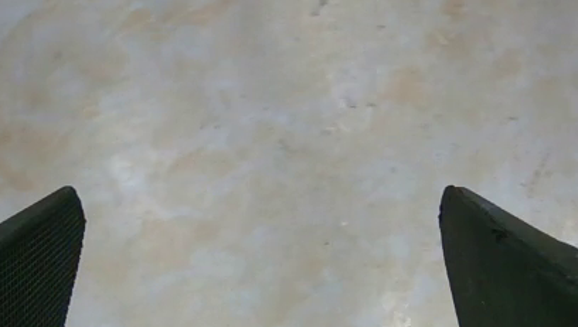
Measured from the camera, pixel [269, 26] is twenty-eight centimetres away.
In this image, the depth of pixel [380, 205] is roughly thirty-three centimetres.
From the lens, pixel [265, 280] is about thirty-two centimetres away.
